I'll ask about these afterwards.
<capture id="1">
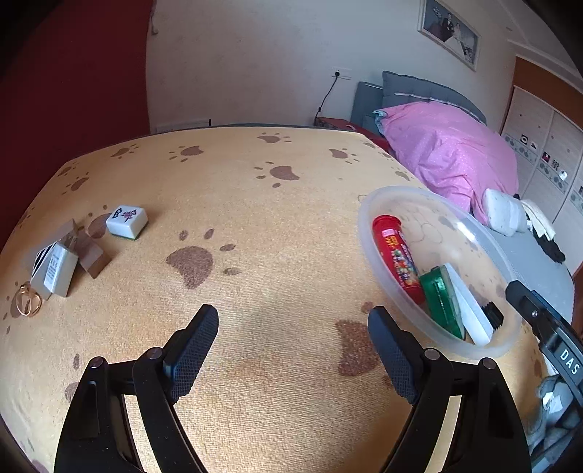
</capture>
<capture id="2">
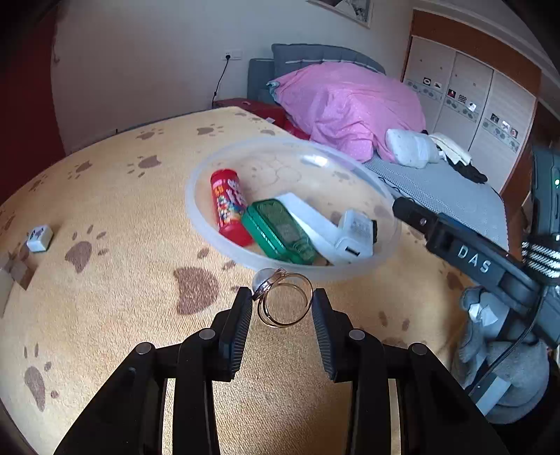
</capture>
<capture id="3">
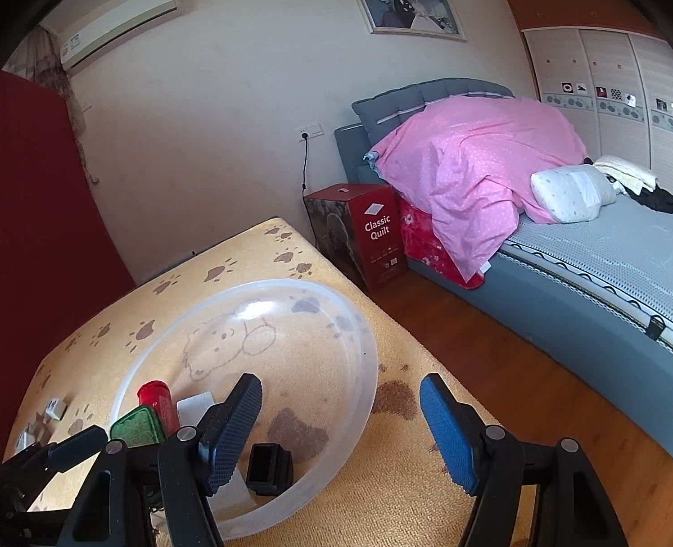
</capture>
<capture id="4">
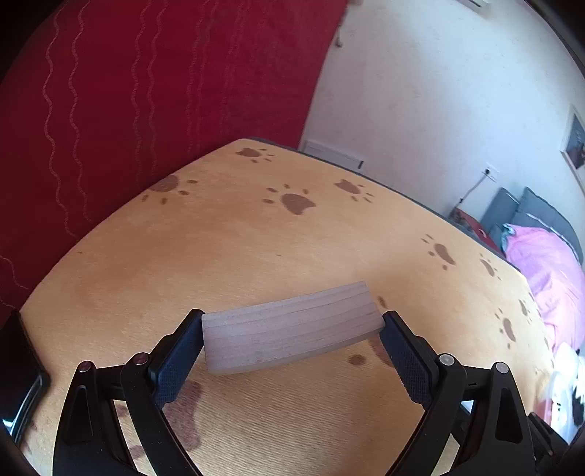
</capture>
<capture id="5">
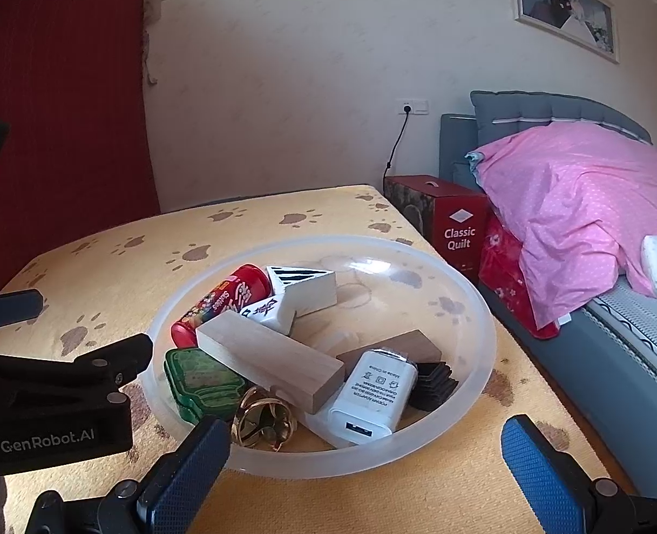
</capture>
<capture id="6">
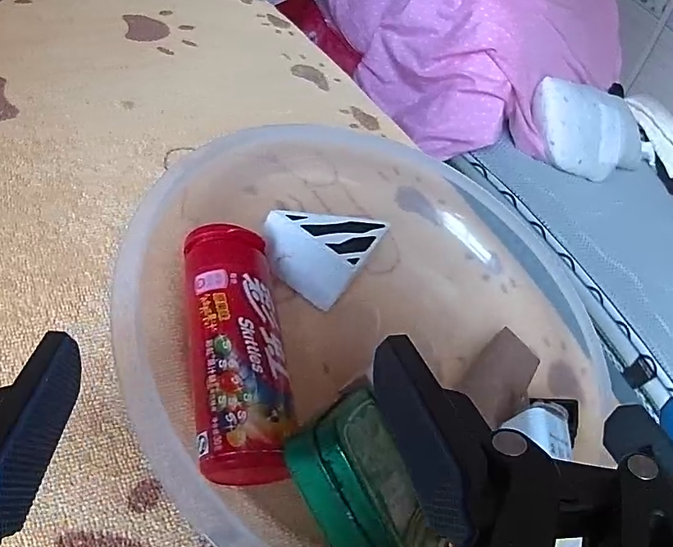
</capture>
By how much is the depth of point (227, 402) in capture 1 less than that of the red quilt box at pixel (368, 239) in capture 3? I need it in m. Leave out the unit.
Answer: 1.262
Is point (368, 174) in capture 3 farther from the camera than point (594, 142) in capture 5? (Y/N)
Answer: Y
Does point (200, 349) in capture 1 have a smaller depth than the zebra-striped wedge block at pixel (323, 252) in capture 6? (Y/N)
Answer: Y
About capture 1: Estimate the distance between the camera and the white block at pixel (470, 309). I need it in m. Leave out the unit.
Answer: 0.144
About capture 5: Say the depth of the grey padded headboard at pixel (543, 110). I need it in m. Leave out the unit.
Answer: 1.430
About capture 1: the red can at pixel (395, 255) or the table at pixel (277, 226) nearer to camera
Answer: red can
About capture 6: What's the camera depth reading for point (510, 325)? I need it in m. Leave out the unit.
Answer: 0.264
